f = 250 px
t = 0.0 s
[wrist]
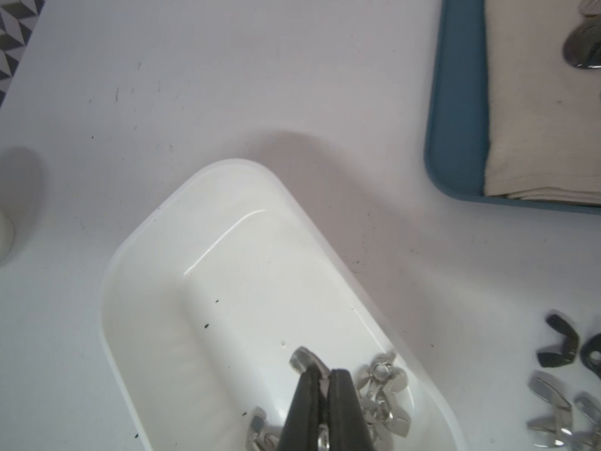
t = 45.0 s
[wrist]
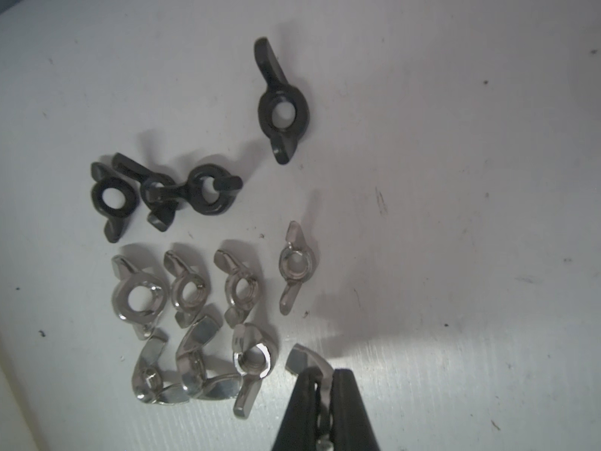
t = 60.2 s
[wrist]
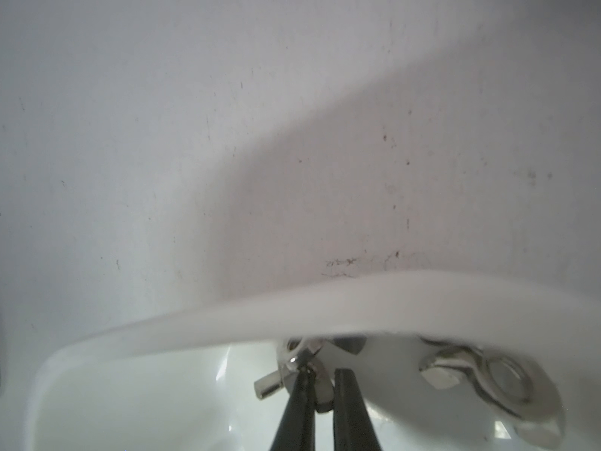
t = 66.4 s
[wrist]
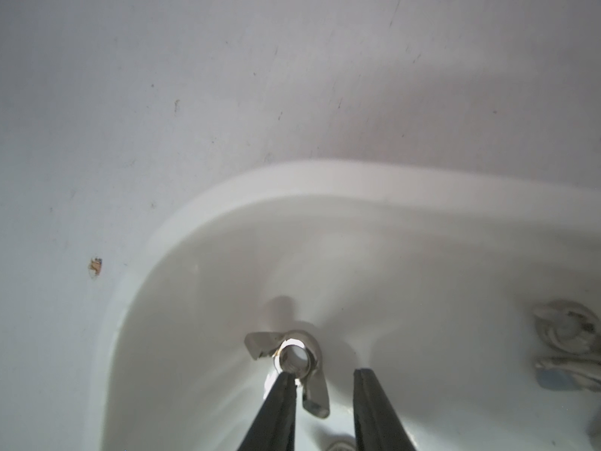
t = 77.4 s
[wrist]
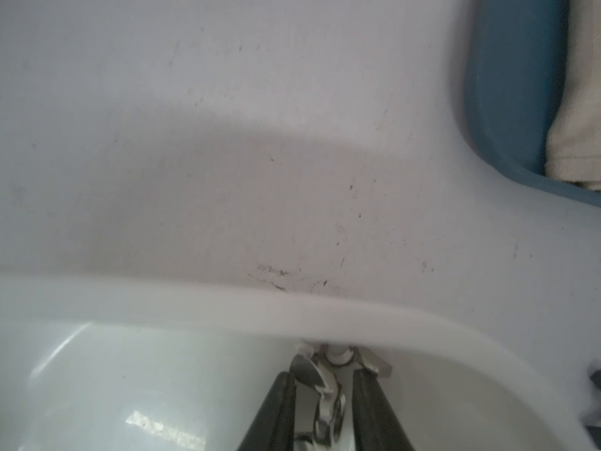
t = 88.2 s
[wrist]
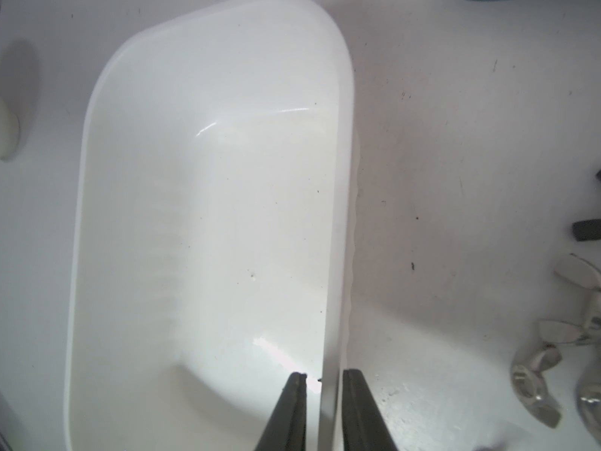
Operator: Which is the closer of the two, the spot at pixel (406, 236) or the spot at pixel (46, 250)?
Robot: the spot at pixel (406, 236)
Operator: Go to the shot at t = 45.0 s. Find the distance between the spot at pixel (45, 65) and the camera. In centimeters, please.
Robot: 11.2 cm
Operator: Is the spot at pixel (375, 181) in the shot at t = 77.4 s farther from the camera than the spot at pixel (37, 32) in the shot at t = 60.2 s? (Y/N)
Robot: N
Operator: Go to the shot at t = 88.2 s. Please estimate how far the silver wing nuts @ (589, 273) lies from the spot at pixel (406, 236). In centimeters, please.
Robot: 7.5 cm
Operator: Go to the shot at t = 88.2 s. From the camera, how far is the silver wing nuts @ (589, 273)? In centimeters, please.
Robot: 11.1 cm
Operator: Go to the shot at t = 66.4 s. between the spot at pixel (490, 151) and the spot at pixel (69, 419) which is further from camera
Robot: the spot at pixel (69, 419)
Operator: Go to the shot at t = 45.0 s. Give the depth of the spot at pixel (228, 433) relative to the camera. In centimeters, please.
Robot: 12.2 cm
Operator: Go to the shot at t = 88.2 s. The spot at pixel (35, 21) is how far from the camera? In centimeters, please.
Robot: 29.9 cm
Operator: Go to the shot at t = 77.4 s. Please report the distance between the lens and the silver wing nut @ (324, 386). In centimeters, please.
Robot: 8.0 cm
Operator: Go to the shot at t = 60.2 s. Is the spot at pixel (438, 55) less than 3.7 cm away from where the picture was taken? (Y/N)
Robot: N
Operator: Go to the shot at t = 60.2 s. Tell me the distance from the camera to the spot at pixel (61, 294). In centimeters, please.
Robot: 17.7 cm
